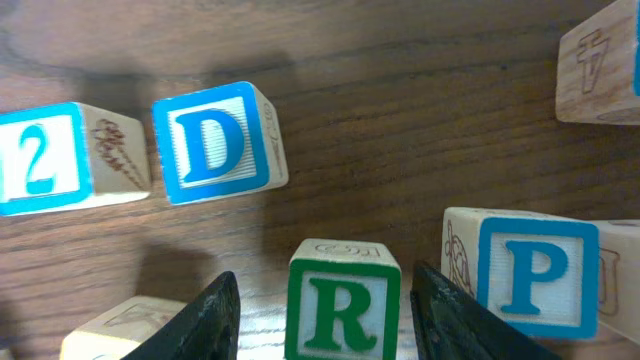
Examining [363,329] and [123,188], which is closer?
[363,329]

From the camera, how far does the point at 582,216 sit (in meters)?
0.111

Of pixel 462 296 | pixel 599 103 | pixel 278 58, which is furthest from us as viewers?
pixel 278 58

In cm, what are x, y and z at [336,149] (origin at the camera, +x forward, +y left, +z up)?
(11.8, -0.7, 1.1)

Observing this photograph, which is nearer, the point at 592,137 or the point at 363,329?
the point at 363,329

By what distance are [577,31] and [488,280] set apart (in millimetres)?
85

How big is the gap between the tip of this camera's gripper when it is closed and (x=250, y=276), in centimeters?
3.4

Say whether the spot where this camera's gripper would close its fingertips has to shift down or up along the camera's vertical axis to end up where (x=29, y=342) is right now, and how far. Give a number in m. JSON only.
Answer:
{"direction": "down", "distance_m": 0.029}

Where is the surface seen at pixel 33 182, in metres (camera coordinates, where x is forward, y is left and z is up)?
(0.094, 0.083, -0.001)

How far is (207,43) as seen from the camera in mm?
123

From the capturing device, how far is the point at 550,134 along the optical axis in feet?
0.368

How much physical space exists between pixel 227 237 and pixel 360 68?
7.9 cm

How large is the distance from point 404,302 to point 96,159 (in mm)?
111

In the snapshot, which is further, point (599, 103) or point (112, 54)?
point (112, 54)

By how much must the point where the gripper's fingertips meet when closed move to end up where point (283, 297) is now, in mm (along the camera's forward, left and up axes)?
(23, 12, -9)

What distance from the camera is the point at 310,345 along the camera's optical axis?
0.086 metres

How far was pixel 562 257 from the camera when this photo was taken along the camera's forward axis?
8.1 cm

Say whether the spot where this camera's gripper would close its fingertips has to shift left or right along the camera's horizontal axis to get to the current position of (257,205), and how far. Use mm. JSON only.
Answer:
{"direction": "left", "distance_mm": 22}

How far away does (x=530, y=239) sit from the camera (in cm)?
8.2

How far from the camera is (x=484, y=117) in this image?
11.4 cm

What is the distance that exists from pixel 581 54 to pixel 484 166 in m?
0.044

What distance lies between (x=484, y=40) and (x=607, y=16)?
0.033m

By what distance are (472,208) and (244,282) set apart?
0.086 m

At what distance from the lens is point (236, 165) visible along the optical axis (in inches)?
3.52

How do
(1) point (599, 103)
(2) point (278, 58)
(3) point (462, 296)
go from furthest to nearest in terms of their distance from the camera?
(2) point (278, 58), (1) point (599, 103), (3) point (462, 296)

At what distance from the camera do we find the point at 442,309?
0.074 m

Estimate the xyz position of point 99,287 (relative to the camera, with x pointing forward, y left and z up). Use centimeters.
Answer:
(12.4, 8.4, -4.2)
